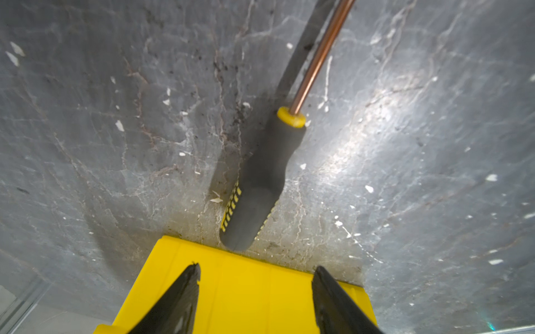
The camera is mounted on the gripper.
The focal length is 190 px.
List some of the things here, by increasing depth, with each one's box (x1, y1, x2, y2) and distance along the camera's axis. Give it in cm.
black and yellow screwdriver: [219, 0, 354, 251]; 9.7 cm
yellow plastic box: [94, 236, 376, 334]; 16.1 cm

